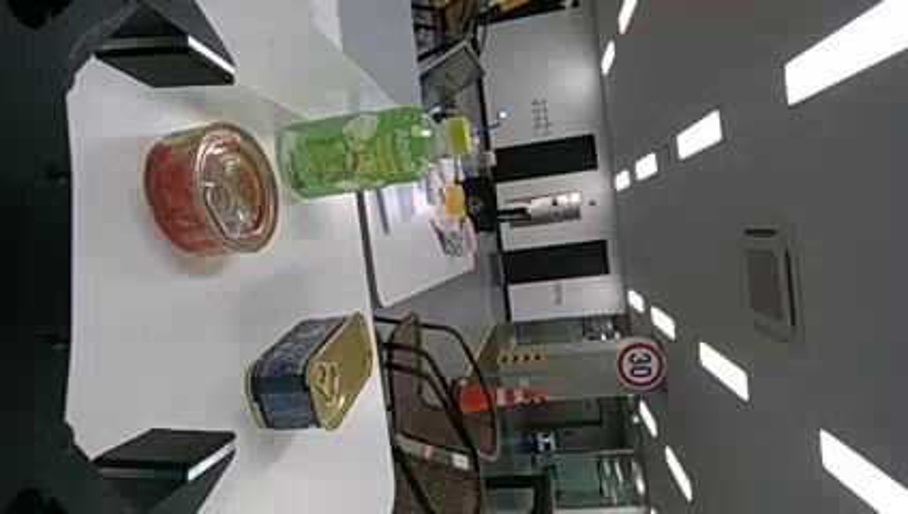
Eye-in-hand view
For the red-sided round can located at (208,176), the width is 8cm.
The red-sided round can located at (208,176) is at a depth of 25cm.
